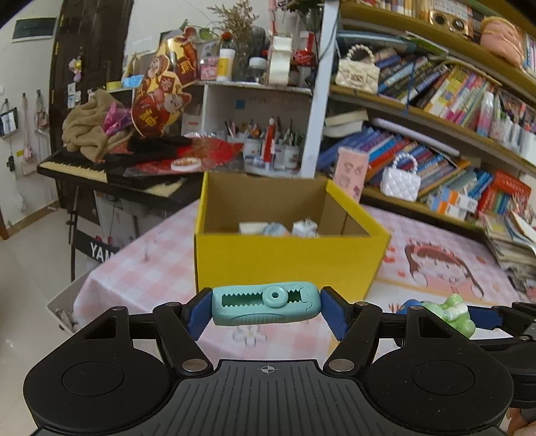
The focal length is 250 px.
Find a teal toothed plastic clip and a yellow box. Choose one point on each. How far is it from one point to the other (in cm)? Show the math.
Teal toothed plastic clip: at (287, 302), depth ~ 12.7 cm
Yellow box: at (343, 259), depth ~ 28.9 cm
Difference in the image plane ~ 7.9 cm
Depth difference = 28.9 - 12.7 = 16.2 cm
Distance = sqrt(difference in the image plane**2 + depth difference**2) = sqrt(7.9**2 + 16.2**2) = 18.0 cm
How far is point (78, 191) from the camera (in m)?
0.96
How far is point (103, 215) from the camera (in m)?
1.18
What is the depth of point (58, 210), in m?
1.76
